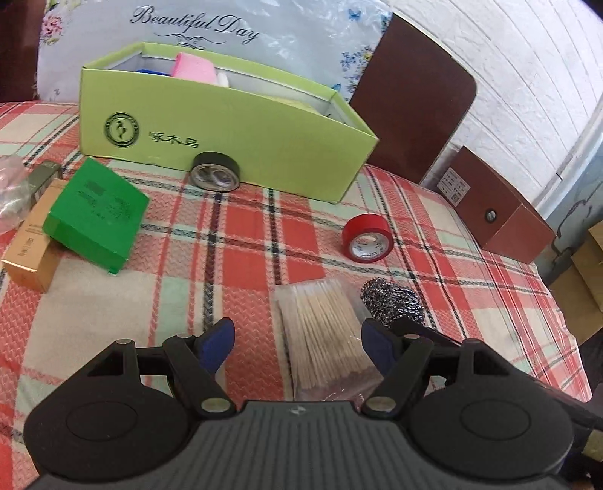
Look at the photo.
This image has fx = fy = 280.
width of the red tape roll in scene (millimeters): 44
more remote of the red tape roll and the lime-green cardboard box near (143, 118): red tape roll
